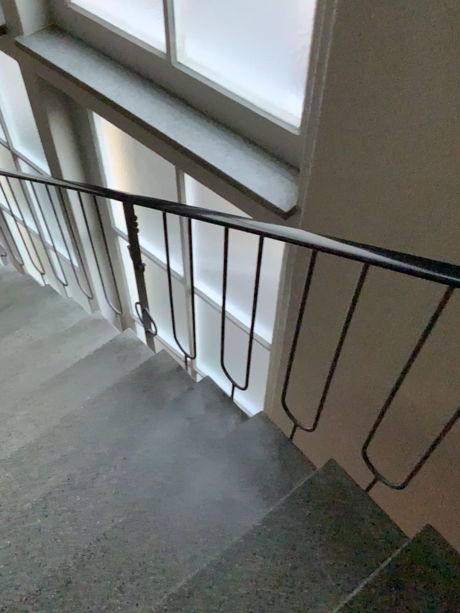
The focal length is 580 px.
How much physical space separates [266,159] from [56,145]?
1.47m

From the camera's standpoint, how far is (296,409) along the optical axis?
2.49 m

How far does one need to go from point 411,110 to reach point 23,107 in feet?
8.31

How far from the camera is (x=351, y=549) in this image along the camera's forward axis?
157cm

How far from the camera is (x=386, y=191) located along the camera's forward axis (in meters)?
1.47

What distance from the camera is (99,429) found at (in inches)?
90.7

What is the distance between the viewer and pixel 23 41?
8.13ft

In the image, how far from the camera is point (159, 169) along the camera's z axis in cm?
285

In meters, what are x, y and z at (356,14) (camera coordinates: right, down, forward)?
(0.27, -0.63, 1.25)

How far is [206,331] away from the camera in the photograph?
3134 mm

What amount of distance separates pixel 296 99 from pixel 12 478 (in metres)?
1.71

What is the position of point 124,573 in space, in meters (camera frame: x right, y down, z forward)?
(-0.31, 0.78, 1.68)

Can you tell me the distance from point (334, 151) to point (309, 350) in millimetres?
877

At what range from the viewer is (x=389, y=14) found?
1.19m

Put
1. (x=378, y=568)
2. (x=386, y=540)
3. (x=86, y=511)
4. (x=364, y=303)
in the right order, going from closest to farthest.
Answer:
(x=378, y=568), (x=386, y=540), (x=364, y=303), (x=86, y=511)

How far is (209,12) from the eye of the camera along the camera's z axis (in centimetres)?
190

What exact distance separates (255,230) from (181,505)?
0.93 m

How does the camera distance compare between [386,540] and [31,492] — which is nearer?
[386,540]

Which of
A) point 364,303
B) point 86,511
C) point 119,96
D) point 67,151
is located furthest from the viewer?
point 67,151

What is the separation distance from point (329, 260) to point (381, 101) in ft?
2.02

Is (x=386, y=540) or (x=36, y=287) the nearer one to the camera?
(x=386, y=540)

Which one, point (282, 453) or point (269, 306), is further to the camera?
point (269, 306)

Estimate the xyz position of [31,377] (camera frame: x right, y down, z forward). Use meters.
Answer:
(-0.97, 0.35, 2.83)
